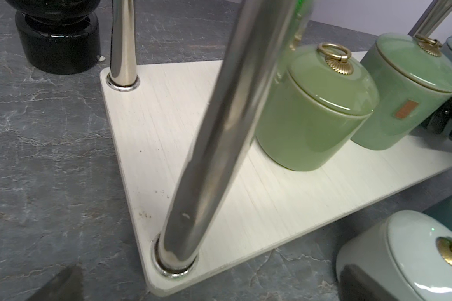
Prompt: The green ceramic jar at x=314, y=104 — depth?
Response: roughly 181 millimeters

